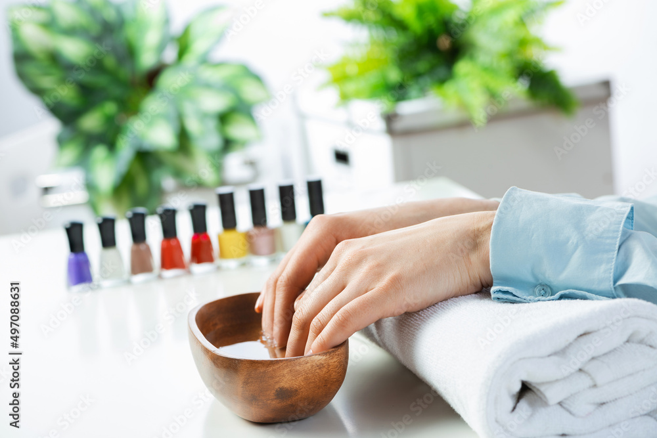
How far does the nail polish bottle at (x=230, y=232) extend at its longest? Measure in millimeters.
83 mm, roughly.
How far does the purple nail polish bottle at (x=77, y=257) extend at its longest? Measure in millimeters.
62 mm, roughly.
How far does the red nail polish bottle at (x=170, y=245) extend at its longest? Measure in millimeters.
70 mm, roughly.
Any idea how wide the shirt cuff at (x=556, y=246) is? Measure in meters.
About 0.073 m across.
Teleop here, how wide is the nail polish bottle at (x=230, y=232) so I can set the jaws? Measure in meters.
roughly 0.026 m
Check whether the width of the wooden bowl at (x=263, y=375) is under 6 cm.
No.
